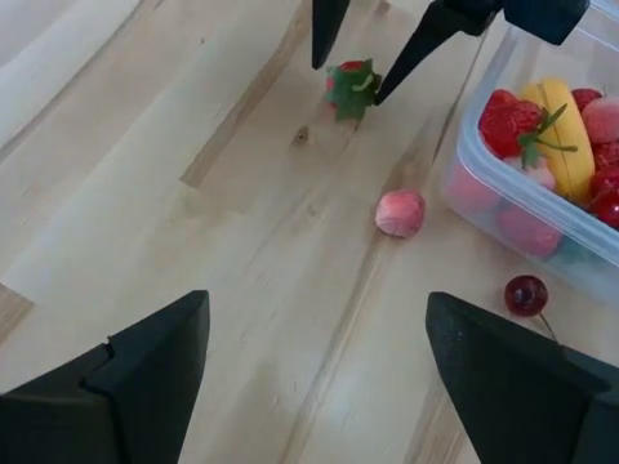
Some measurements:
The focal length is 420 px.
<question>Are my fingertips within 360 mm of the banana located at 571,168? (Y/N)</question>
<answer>Y</answer>
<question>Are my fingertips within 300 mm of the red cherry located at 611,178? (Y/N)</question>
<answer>Y</answer>
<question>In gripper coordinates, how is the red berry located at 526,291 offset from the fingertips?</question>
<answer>right 124 mm, down 51 mm, forward 109 mm</answer>
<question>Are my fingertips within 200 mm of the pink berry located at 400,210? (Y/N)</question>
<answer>Y</answer>
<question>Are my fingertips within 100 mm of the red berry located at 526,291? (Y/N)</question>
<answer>N</answer>
